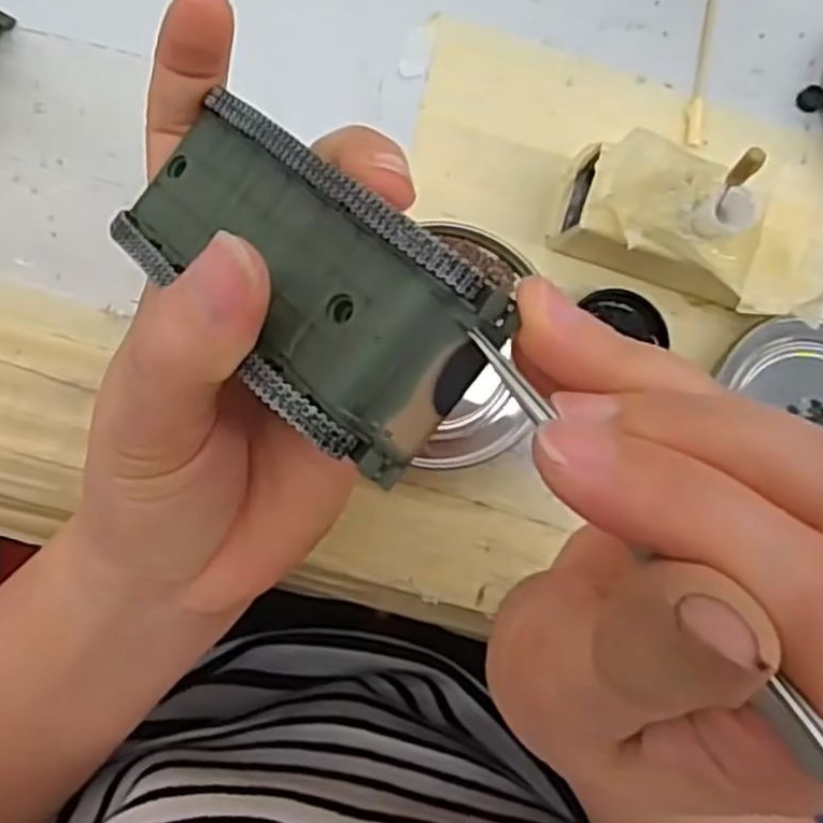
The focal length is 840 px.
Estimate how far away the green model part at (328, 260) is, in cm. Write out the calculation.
Endpoints: (156, 172), (453, 408)
Actual span ≈ 7.8 cm
Span in pixels = √((453 − 156)² + (408 − 172)²) = 379 px
Distance = focal length × actual span / span in pixels = 840 × 7.8 / 379 = 17.3 cm
